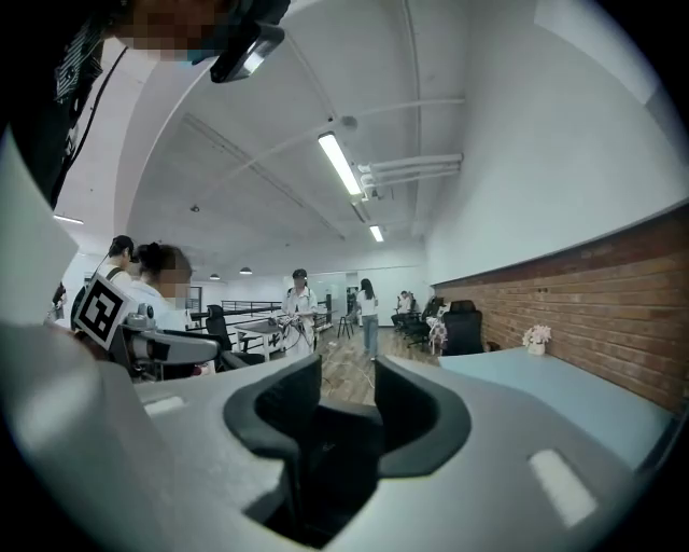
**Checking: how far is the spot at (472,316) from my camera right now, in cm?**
Somewhere near 181.3 centimetres.

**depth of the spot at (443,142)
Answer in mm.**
About 1562 millimetres from the camera.

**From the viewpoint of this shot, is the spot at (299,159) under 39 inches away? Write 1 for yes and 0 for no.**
0

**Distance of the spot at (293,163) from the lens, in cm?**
The depth is 194.1 centimetres.

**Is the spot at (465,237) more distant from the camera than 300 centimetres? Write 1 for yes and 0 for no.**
0

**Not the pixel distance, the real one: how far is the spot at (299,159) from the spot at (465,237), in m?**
Close to 2.555 metres.

